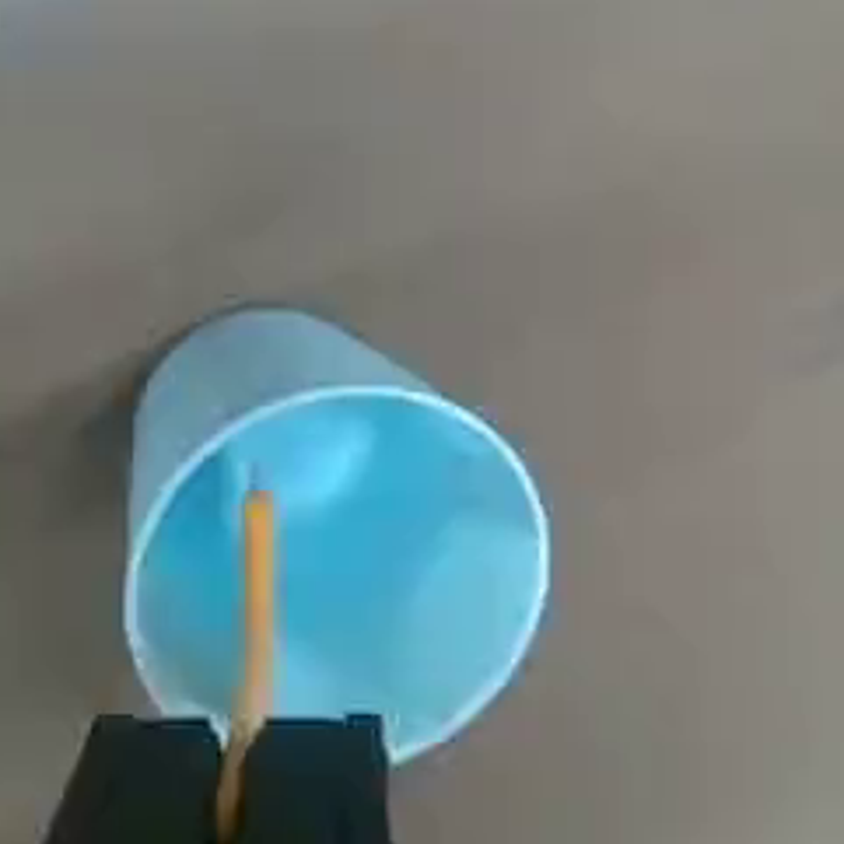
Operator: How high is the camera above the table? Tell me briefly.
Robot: It's 290 mm up.
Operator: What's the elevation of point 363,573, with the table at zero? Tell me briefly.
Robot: It's 31 mm up.
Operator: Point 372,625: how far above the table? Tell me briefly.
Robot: It's 48 mm up.
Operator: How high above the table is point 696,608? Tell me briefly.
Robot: Its height is 0 mm.
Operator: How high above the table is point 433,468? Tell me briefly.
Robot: It's 35 mm up.
